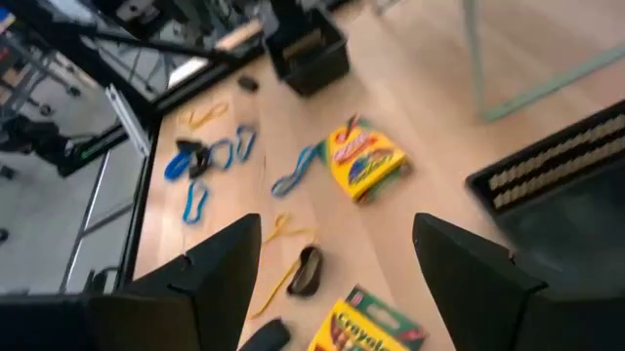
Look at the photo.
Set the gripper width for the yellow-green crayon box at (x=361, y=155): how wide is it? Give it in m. Looks like 0.07 m.
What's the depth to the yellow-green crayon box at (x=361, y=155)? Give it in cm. Estimated at 36 cm.
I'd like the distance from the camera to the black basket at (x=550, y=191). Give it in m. It's about 0.26 m away.
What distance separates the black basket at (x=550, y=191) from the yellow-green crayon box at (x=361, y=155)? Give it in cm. The distance is about 18 cm.
